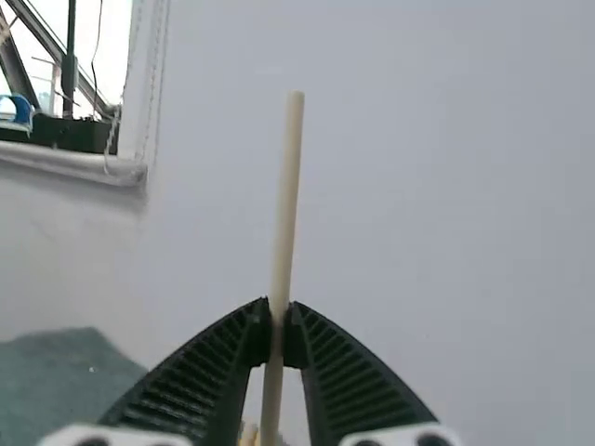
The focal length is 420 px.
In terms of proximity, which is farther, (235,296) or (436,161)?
(235,296)

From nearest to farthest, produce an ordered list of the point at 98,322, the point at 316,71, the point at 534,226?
the point at 534,226, the point at 316,71, the point at 98,322

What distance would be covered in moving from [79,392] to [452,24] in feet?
1.77

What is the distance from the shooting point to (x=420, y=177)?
0.36 meters

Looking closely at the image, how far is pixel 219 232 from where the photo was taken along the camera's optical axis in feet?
1.58

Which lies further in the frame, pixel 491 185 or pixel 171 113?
pixel 171 113

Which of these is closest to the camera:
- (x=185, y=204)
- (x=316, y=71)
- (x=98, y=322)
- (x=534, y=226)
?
(x=534, y=226)

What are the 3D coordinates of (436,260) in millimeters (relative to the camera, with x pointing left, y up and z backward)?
(-122, -36, -361)

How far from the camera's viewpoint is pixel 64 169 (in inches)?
24.37

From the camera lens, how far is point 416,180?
0.36 meters

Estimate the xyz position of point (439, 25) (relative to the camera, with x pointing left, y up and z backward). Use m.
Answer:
(-0.118, 0.156, -0.344)

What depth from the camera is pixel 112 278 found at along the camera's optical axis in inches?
23.00

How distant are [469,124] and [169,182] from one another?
0.34 metres

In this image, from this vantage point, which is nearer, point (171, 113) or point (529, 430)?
point (529, 430)

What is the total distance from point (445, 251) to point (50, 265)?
23.27 inches

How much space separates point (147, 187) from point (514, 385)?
17.66 inches

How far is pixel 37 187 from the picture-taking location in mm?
662

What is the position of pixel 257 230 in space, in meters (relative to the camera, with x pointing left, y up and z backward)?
(0.039, -0.013, -0.454)

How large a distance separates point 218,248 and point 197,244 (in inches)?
1.29

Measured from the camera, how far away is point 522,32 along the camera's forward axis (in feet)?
1.03

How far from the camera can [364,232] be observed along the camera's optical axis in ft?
1.28

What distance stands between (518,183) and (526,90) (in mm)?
69

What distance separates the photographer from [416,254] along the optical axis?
0.37m
